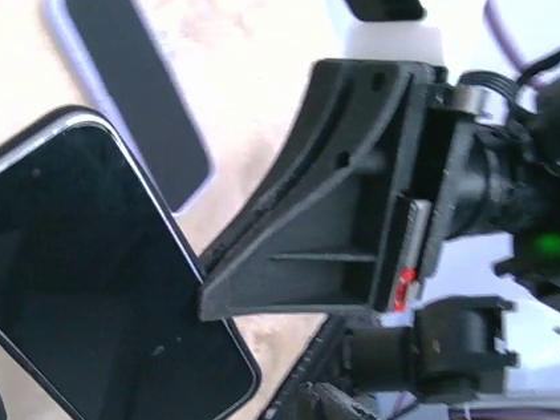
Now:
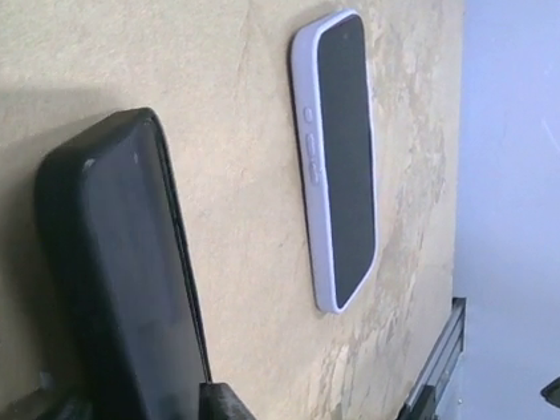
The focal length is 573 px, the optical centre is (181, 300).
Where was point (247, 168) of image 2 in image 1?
[21, 107]
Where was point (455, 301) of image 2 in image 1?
hidden
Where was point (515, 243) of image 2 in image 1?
hidden
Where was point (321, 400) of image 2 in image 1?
hidden
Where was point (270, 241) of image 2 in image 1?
hidden
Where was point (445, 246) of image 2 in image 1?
hidden
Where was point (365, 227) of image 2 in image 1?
[188, 143]
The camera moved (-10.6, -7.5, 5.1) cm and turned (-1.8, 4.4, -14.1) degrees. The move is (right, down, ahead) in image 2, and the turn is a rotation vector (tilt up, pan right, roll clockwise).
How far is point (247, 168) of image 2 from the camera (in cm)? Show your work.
Same point in image 1: (21, 107)
Lens distortion: small
With the camera's turn undone = (21, 107) rotated by (1.8, -4.4, 14.1) degrees = (27, 42)
Shift in x = 27 - 247 = -220 px
Pixels from centre = 27 - 181 = -154 px
Depth = (focal length * move right - pixels from centre * move ahead) / shift = (573 * (-10.6) - (-154) * 5.1) / (-220) = (-6073.8 - (-785.4)) / (-220) = -5288.4 / (-220) = 24.0 cm
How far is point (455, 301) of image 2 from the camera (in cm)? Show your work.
Same point in image 1: hidden, so can't triangulate
Depth ≈ 73.2 cm
